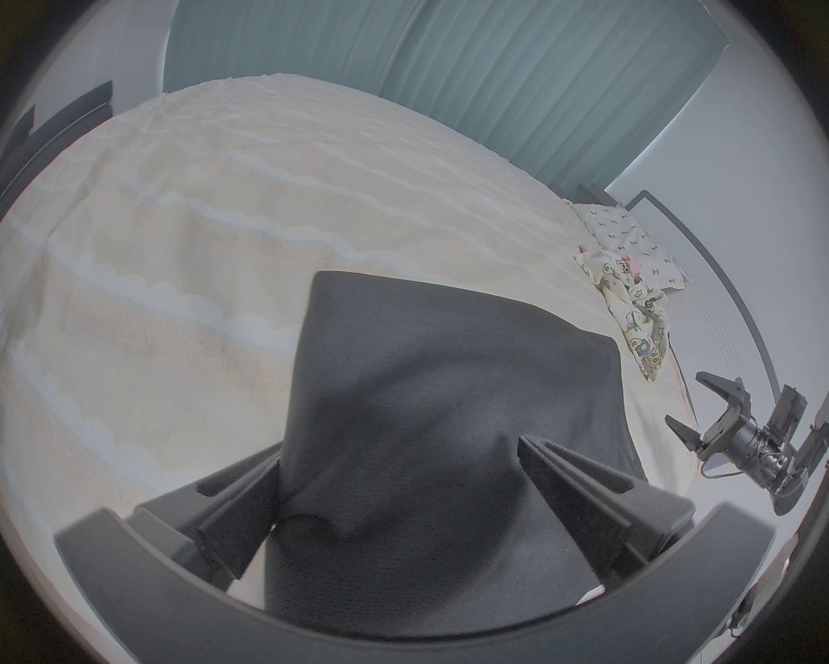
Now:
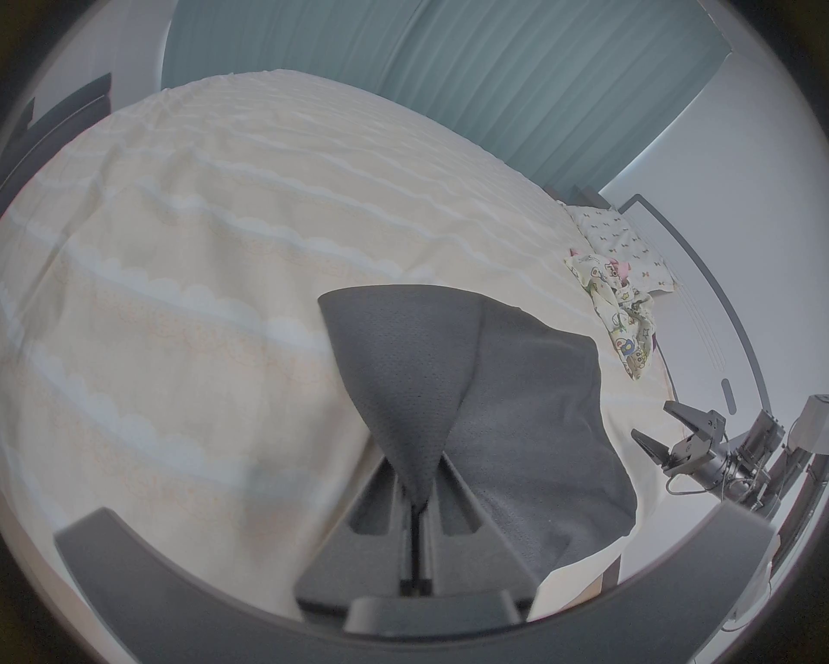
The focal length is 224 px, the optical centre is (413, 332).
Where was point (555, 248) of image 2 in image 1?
[564, 244]
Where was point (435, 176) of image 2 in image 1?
[435, 169]
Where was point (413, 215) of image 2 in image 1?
[410, 206]
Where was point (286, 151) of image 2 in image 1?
[276, 145]
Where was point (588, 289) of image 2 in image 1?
[600, 287]
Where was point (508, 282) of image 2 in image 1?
[516, 277]
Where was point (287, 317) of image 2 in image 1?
[255, 313]
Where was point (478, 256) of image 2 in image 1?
[482, 249]
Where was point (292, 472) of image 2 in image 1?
hidden
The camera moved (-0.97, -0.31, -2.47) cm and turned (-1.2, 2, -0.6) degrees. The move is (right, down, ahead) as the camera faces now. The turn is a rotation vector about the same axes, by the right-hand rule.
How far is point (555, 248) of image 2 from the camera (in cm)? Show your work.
Same point in image 1: (564, 244)
Lens distortion: too large to triangulate
Depth ≈ 46.3 cm
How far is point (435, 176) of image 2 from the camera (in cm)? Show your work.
Same point in image 1: (435, 169)
Lens distortion: too large to triangulate
Depth ≈ 32.8 cm
